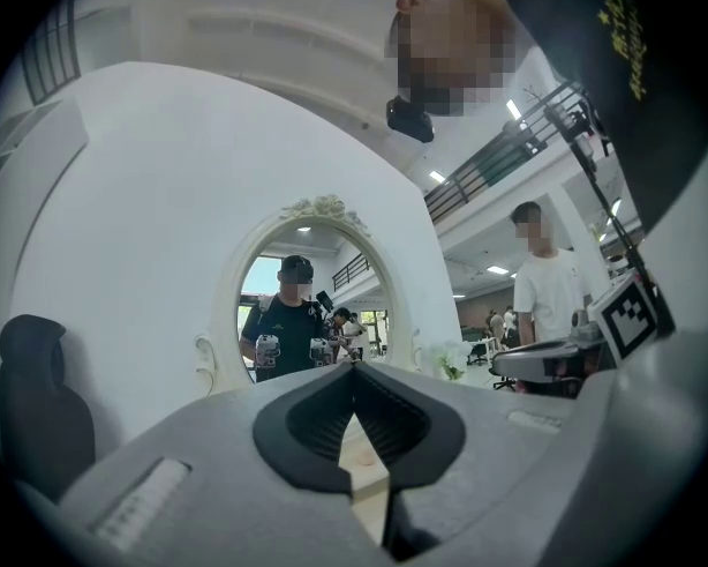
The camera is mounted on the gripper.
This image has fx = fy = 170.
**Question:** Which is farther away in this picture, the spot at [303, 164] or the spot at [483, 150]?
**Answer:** the spot at [483, 150]

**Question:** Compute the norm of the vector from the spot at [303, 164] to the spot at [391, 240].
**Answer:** approximately 46 cm

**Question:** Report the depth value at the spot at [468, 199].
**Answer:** approximately 254 cm

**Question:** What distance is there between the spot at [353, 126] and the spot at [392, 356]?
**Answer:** approximately 492 cm

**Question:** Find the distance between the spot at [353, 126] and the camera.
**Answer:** approximately 333 cm

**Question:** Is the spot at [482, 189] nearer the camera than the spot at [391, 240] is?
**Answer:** no

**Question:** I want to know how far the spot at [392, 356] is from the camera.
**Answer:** approximately 52 cm

